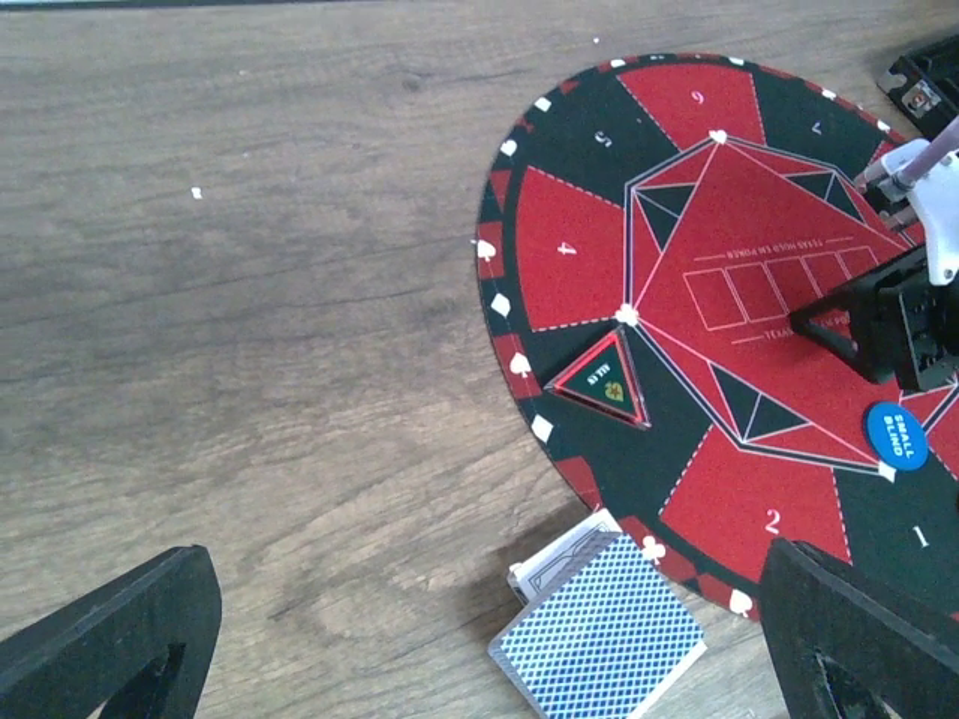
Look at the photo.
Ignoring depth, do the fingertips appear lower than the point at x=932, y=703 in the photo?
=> No.
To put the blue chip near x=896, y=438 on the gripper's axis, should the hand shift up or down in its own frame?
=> For pointing at the blue chip near x=896, y=438, the required vertical shift in the gripper frame is down.
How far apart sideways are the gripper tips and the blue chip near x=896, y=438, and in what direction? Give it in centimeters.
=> For the blue chip near x=896, y=438: 28.7 cm to the right.
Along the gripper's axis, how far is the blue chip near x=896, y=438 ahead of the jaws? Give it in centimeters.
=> Still 27.6 cm.
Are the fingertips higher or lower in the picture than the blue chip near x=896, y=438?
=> In the picture, the fingertips appear lower than the blue chip near x=896, y=438.
